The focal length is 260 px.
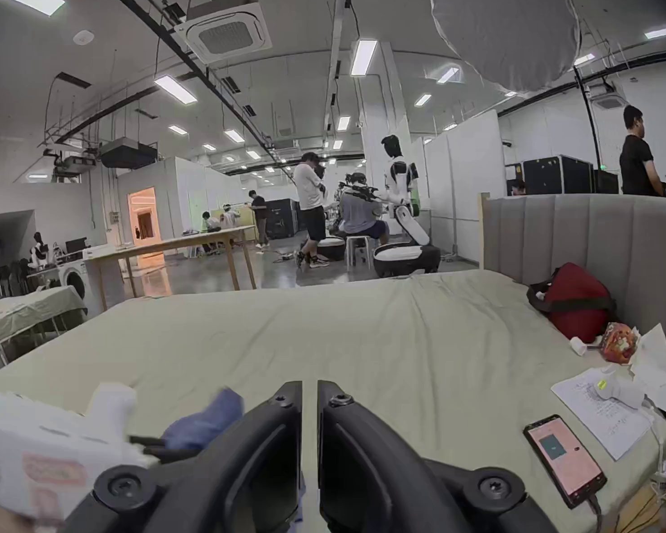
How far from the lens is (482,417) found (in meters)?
0.322

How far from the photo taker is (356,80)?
5.279 m

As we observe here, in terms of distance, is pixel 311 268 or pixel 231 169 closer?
pixel 311 268

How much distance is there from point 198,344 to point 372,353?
1.610 feet

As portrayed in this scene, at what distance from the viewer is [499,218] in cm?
98.0

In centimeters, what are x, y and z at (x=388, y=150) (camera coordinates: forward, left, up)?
(255.7, -61.4, 124.8)

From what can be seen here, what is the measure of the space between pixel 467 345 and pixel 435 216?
11.986 ft

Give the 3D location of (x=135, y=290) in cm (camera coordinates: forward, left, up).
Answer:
(248.3, 240.0, -27.7)

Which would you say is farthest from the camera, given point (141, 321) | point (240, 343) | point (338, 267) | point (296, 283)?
point (338, 267)

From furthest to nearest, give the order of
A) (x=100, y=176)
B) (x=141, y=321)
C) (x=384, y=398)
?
(x=100, y=176) > (x=141, y=321) > (x=384, y=398)

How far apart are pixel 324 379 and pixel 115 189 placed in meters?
8.760

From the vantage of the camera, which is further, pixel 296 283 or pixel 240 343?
pixel 296 283

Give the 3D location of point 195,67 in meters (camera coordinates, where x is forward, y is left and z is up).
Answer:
(2.989, 2.167, 3.362)

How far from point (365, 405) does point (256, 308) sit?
64.7 cm

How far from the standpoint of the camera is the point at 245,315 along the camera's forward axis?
86.7 cm

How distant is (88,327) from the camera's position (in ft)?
2.616

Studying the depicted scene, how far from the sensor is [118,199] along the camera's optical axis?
5.868 metres

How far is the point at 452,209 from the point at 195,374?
3.575 metres

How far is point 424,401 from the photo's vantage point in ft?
1.271

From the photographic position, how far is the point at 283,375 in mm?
502

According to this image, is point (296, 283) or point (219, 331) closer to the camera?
point (219, 331)

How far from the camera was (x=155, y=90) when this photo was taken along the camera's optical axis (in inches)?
125.22

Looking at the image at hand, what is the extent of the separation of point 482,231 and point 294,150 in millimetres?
7794
